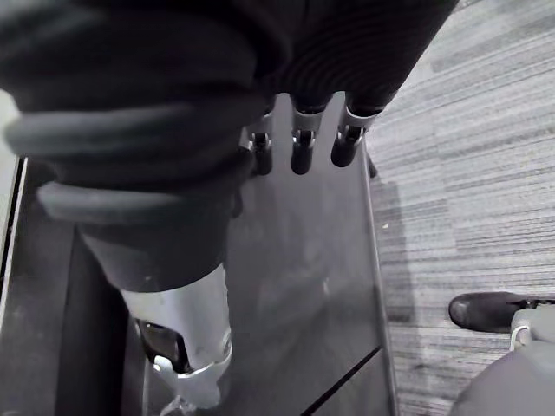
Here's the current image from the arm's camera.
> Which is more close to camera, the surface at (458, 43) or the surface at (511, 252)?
It's the surface at (511, 252).
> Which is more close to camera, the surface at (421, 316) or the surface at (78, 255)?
It's the surface at (78, 255).
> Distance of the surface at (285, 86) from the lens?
Close to 7.6 cm.
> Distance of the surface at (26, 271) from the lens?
Its depth is about 6.6 cm.
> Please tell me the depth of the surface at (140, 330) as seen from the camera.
About 6.8 cm from the camera.
